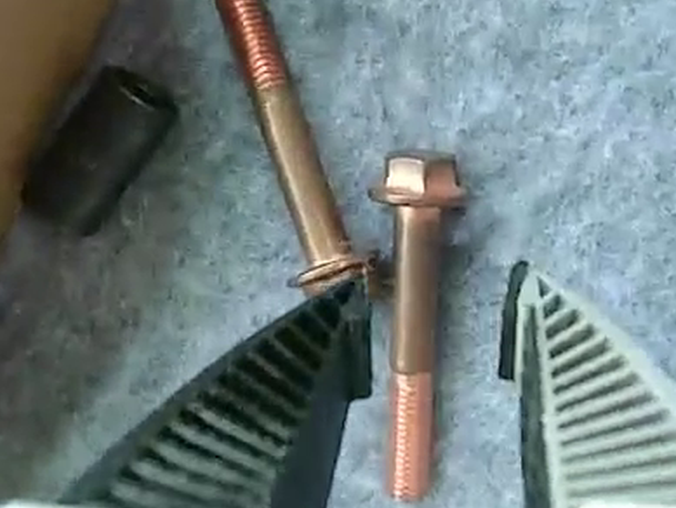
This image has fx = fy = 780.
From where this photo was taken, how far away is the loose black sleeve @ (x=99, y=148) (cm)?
15.8 centimeters

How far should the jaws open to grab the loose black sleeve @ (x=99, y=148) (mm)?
18 millimeters

